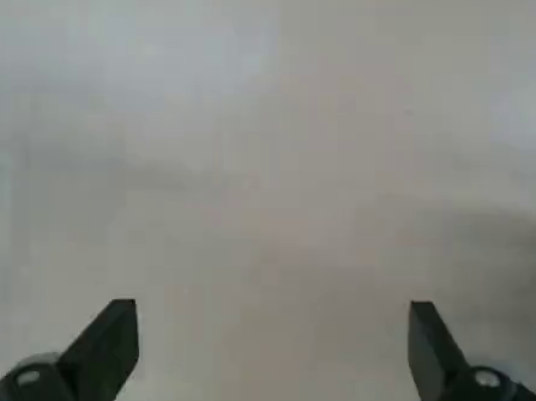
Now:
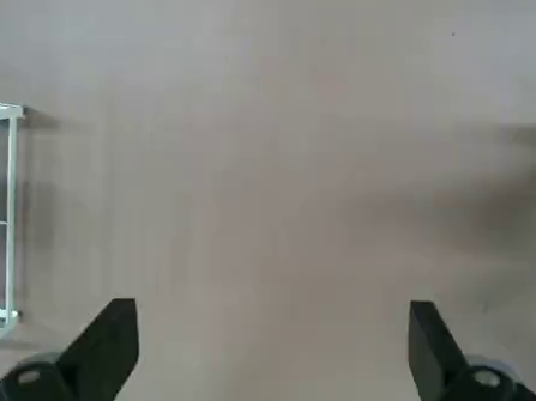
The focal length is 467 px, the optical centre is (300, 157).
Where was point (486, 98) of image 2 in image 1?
[484, 201]
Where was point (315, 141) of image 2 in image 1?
[259, 224]
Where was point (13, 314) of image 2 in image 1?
out of view
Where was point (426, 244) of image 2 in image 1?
[384, 374]
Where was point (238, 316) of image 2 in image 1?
out of view
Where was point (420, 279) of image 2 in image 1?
out of view
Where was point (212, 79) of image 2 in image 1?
[145, 131]
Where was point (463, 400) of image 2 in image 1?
on the gripper
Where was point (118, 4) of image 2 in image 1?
[48, 30]
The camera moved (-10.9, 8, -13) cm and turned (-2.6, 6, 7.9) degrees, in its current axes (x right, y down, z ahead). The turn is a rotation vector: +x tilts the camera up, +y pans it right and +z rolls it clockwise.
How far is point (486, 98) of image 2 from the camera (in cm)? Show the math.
Same point in image 1: (484, 201)
Lens distortion: small
With the camera's turn undone = (484, 201) rotated by (2.6, -6, -7.9) degrees = (432, 157)
Parallax in y = 157 - 98 = 59 px
Pixels from centre = 157 - 157 = 0 px
Depth = (focal length * move down - pixels from centre * move ahead) / parallax = (467 * 8 - 0 * (-13)) / 59 = (3736 - 0) / 59 = 3736 / 59 = 63.3 cm
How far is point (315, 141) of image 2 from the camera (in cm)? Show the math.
Same point in image 1: (259, 224)
Lens distortion: small
With the camera's turn undone = (259, 224) rotated by (2.6, -6, -7.9) degrees = (218, 212)
Parallax in x = 218 - 315 = -97 px
Pixels from centre = 218 - 300 = -82 px
Depth = (focal length * move right - pixels from centre * move ahead) / parallax = (467 * (-10.9) - (-82) * (-13)) / (-97) = (-5090.3 - 1066) / (-97) = -6156.3 / (-97) = 63.5 cm
